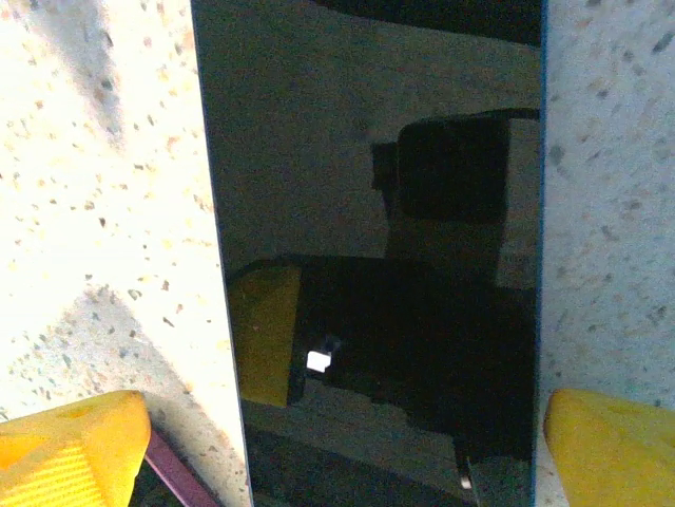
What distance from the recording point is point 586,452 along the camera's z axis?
0.079 metres

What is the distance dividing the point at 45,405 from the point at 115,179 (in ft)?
0.247

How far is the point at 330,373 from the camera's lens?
4.12 inches

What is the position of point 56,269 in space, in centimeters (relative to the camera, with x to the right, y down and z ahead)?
(-8.0, 0.3, 11.6)

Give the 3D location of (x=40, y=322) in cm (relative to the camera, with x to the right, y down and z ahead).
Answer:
(-8.8, 1.9, 12.1)

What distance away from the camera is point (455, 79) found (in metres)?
0.087

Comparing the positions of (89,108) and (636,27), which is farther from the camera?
(89,108)

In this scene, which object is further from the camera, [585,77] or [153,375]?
[153,375]

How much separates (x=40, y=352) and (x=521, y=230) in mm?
138

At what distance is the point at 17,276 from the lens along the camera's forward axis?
4.69 inches

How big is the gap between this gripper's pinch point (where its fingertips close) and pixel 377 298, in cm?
2.7

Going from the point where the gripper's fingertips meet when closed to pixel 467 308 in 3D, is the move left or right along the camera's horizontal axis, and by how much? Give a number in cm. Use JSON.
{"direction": "right", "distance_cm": 2.8}

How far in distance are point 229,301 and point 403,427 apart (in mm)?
54

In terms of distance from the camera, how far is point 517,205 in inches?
3.52

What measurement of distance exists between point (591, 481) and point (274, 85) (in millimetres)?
105

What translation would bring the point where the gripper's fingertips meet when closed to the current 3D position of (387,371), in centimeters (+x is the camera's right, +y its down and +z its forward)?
(1.1, -0.7, 0.9)

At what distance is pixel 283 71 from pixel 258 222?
1.40 inches

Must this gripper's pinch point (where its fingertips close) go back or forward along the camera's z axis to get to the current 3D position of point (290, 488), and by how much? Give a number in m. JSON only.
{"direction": "forward", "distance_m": 0.019}

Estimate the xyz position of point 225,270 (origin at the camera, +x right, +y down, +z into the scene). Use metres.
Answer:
(-0.029, 0.003, 0.105)

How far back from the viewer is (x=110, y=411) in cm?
8.2

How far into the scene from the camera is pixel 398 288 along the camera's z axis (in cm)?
9.8

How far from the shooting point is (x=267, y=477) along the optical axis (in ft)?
0.372

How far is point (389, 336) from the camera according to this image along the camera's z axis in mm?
100

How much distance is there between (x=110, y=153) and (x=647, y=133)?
0.413 ft
